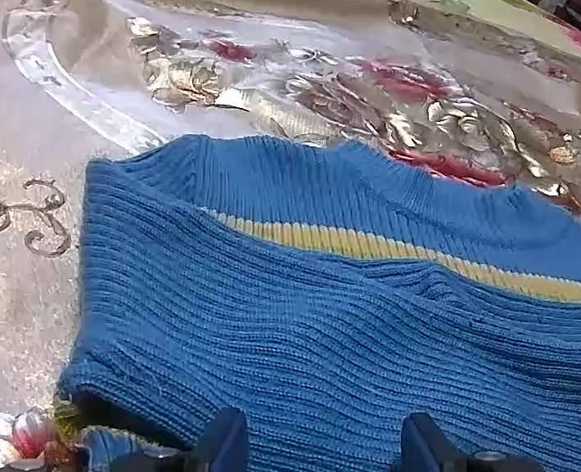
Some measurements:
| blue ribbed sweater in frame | yes |
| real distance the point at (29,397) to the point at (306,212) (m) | 0.15 |
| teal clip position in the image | not in frame |
